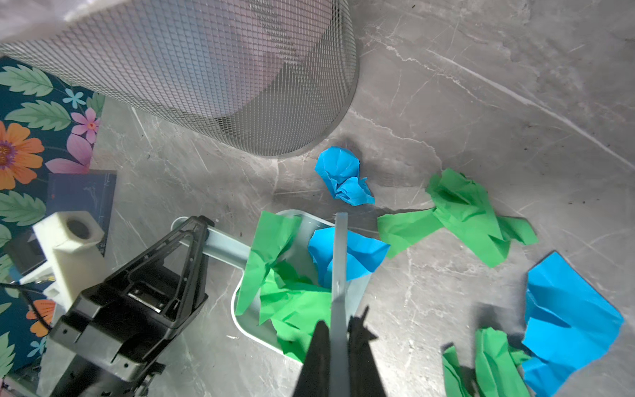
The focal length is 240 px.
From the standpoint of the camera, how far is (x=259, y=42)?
175 millimetres

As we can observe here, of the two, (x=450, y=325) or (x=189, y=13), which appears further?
(x=450, y=325)

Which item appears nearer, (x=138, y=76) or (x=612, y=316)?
(x=138, y=76)

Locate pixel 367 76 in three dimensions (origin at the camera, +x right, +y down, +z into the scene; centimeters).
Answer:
(6.4, -14.4, 29.6)

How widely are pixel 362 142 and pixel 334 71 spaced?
0.268 feet

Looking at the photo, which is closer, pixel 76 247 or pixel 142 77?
pixel 142 77

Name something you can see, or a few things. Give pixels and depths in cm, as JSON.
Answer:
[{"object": "dustpan", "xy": [224, 250], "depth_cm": 23.2}]

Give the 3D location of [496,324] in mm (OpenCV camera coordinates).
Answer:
(172, 113, 221)

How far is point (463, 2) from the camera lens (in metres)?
0.266

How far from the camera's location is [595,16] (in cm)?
22.0

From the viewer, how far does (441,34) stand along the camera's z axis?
0.270m

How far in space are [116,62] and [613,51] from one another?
16.12 inches

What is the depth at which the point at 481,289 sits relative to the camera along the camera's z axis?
22.8 cm

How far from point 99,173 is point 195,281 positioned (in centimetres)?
37.2

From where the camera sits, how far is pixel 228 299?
0.324 metres

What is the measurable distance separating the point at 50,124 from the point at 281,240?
551mm

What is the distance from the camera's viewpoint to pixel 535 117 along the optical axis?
0.228 metres

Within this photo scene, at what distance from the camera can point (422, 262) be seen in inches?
9.79
